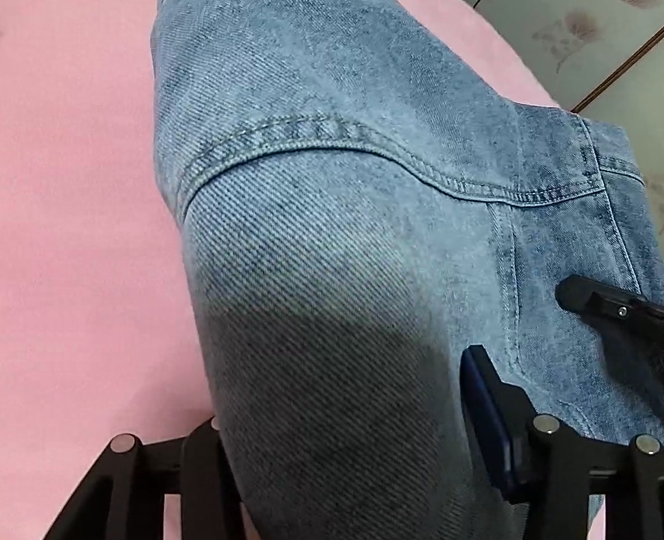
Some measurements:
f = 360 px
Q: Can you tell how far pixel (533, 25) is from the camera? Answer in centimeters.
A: 97.0
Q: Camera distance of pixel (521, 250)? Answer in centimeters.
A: 16.3
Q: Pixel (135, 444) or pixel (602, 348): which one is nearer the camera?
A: pixel (135, 444)
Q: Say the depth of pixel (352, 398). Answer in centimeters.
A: 6.6
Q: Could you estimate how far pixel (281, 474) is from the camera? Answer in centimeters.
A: 6.4
